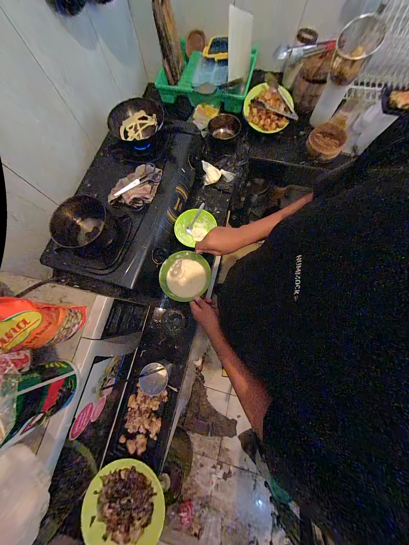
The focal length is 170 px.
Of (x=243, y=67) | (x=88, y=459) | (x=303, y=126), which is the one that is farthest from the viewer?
(x=243, y=67)

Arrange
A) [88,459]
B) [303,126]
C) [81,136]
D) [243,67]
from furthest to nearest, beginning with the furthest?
[243,67], [303,126], [81,136], [88,459]

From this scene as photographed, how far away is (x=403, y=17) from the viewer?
672 millimetres

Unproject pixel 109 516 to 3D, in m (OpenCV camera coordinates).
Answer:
(-0.250, 0.641, 0.457)

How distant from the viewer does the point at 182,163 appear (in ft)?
2.27

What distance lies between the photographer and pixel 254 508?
113.6 cm

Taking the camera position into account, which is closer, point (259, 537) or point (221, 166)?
point (221, 166)

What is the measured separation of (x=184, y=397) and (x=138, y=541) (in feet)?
2.02

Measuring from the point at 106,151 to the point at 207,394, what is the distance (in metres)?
1.51

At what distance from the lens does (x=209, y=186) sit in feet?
2.44

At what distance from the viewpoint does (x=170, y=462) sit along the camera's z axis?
1.07 meters

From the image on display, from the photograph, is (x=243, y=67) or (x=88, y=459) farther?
(x=243, y=67)

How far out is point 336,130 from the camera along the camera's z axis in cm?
76.0

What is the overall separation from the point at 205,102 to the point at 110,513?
150.6 cm

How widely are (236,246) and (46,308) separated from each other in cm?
41.4

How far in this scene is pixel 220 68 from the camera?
0.83 m

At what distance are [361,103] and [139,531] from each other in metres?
1.67

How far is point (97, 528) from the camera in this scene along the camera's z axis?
17.78 inches

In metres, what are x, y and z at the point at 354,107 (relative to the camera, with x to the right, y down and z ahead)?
(0.641, -0.707, 0.744)

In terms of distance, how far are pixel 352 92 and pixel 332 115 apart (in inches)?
4.82

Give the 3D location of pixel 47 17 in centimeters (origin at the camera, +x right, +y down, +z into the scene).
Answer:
(-47.3, -76.5, 52.2)

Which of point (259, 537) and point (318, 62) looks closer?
point (318, 62)

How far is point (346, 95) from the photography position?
0.73m
